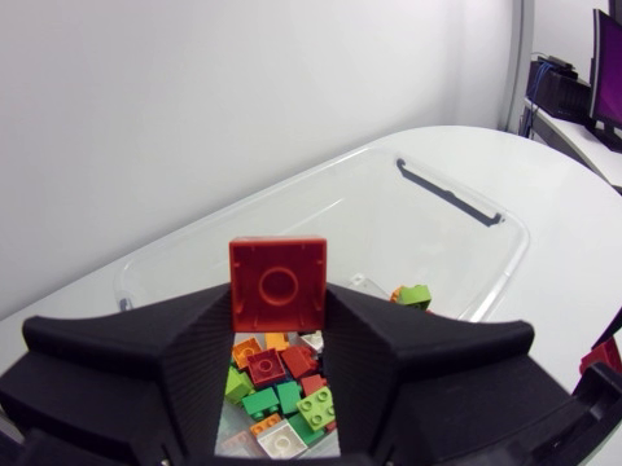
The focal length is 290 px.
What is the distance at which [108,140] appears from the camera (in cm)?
33.3

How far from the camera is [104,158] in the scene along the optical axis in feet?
1.125

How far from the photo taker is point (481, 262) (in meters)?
0.240

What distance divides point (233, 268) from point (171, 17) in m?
0.400

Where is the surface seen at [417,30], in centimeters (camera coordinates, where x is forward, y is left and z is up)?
(59.4, -29.6, 51.4)

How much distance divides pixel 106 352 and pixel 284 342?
273mm

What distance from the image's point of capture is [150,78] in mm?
326

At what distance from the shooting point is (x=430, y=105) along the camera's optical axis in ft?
2.620

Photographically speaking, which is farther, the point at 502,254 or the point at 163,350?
the point at 502,254

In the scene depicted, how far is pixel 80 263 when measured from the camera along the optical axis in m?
0.393

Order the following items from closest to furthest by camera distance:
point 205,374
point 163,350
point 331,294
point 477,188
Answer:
point 163,350 → point 205,374 → point 331,294 → point 477,188

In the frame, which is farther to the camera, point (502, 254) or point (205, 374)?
point (502, 254)

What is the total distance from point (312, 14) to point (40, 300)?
2.349ft

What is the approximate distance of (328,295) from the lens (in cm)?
9.5

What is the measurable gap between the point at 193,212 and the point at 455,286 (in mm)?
433

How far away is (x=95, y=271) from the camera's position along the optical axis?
0.418 meters

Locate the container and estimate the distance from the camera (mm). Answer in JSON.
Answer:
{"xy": [461, 223], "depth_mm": 249}

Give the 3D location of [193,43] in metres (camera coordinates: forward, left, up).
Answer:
(0.334, 0.164, 0.274)

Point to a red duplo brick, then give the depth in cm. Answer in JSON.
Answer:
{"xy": [279, 281], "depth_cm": 9.7}
